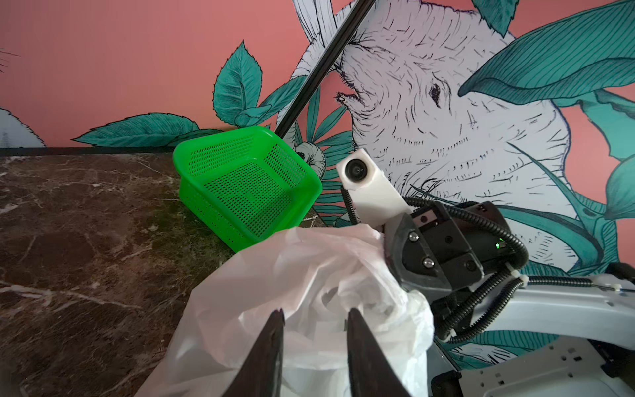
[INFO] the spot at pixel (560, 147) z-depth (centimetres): 50.5
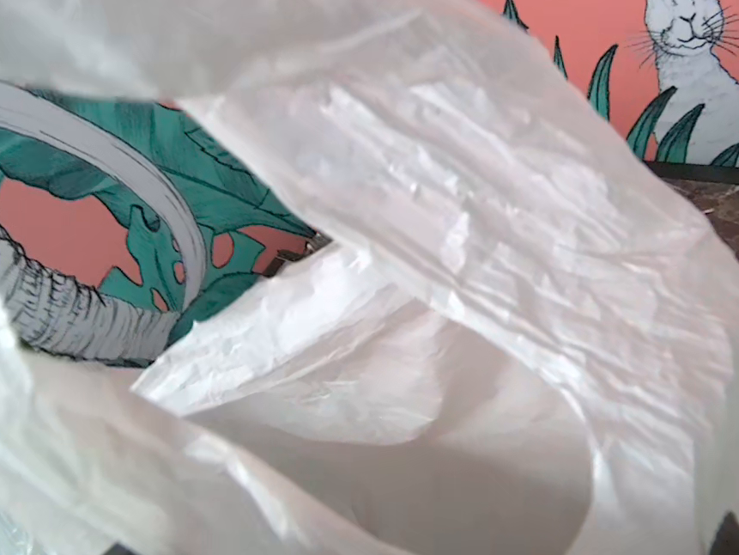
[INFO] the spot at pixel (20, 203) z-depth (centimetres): 68.8
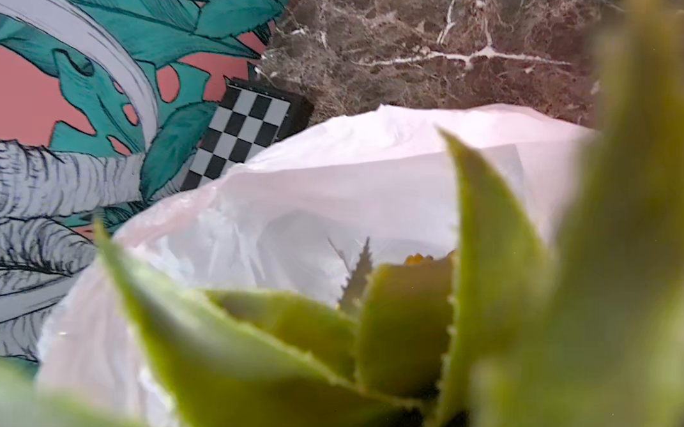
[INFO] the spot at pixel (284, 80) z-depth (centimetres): 66.3
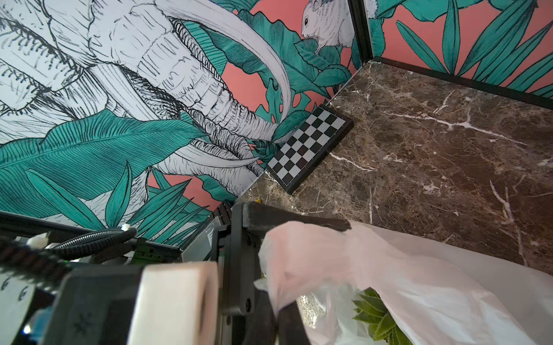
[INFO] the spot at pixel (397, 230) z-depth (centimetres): 42.9
